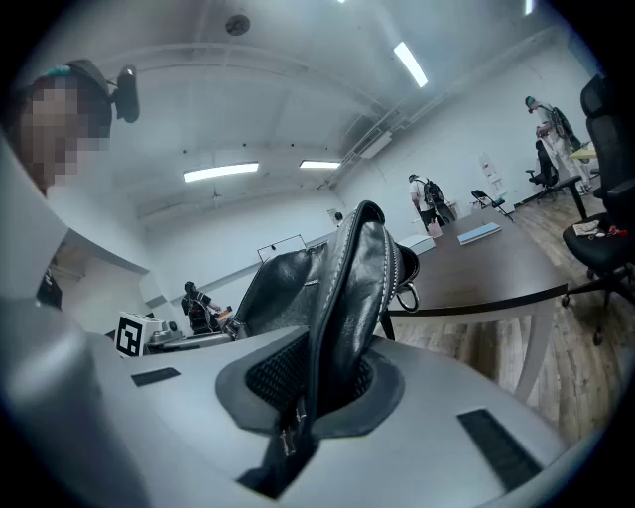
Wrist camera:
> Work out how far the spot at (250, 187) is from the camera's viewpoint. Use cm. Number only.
341.2
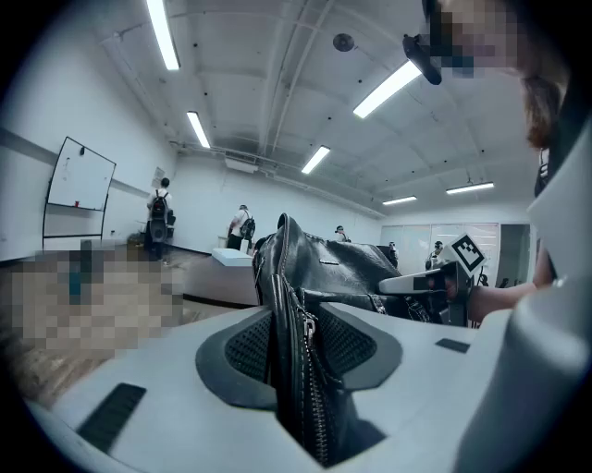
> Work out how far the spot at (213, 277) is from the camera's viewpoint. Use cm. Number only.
63.8
